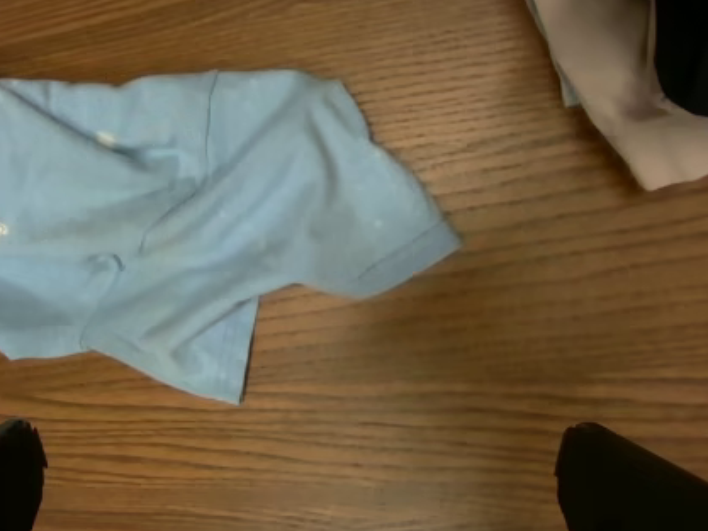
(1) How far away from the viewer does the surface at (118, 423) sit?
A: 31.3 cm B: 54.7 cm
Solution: A
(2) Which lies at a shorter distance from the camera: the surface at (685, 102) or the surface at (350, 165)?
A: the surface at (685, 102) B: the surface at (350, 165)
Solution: A
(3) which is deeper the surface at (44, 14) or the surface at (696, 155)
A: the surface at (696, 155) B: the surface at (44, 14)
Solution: B
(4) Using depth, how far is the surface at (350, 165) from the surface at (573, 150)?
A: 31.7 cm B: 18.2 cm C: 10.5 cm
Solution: C
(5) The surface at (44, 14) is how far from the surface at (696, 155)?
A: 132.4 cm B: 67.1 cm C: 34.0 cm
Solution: C
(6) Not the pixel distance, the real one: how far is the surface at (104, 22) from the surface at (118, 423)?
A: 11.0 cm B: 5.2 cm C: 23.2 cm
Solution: C
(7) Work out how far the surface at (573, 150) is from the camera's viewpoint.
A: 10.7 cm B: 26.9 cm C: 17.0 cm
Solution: B
